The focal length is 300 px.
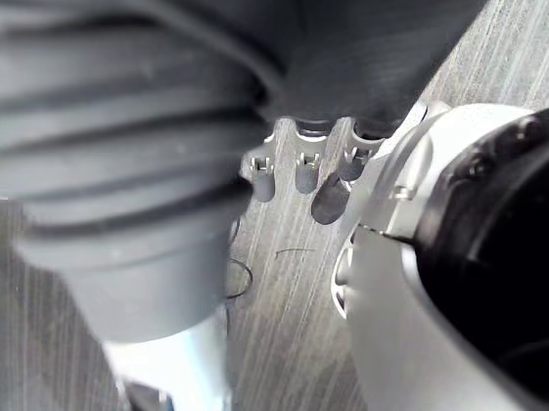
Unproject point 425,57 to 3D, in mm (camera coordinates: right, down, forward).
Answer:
(47, -46, 94)

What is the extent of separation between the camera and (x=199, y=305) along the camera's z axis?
7.0cm

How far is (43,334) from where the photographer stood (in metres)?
0.906

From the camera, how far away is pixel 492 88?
586mm

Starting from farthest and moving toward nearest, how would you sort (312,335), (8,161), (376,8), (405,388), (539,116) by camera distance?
(312,335)
(539,116)
(405,388)
(376,8)
(8,161)

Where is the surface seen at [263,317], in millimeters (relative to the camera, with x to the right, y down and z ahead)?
(-30, 312, 809)

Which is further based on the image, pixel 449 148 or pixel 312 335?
pixel 312 335

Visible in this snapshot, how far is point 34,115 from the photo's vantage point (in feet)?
0.159

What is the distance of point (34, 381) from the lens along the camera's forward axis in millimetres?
975

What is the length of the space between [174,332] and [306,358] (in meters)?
0.882

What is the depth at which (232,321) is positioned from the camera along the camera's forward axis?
32.44 inches

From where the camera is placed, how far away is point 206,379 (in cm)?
7.7

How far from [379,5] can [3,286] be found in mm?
1202

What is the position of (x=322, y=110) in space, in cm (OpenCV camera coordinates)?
(1.8, -3.6, 11.2)

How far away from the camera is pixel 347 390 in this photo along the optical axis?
0.863 metres

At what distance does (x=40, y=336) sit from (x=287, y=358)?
791 millimetres

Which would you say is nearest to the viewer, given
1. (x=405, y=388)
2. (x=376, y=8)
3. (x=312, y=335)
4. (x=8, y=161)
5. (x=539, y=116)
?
(x=8, y=161)

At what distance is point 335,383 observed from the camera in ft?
2.818

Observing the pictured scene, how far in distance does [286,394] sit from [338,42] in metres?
1.023

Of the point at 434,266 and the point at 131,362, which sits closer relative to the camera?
the point at 131,362

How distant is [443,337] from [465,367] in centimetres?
1.3

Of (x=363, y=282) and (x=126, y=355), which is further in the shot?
(x=363, y=282)

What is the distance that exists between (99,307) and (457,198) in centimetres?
18.3
